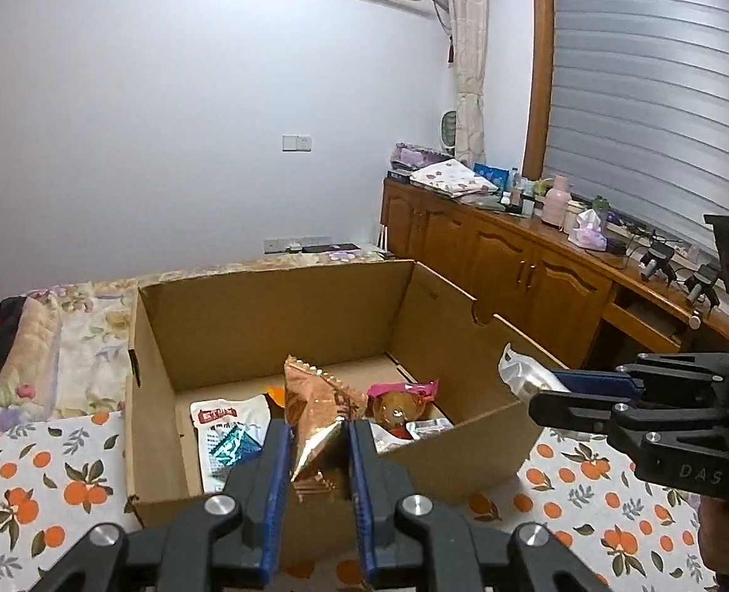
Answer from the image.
What depth does the camera see the spot at pixel (151, 151) at in m? Digits only. 1.6
What depth does the camera see the spot at pixel (206, 142) at in m? Digits only. 1.7
What depth does the camera see the spot at pixel (326, 22) at in m? Digits only. 1.8
